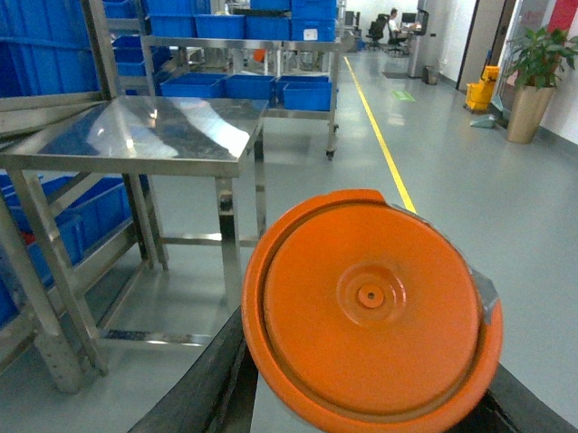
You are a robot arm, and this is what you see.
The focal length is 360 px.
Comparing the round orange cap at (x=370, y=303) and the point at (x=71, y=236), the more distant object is the point at (x=71, y=236).
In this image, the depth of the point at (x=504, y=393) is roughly 6.3 cm.
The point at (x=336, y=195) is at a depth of 7.7 cm.
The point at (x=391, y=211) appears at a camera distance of 7.0 cm.
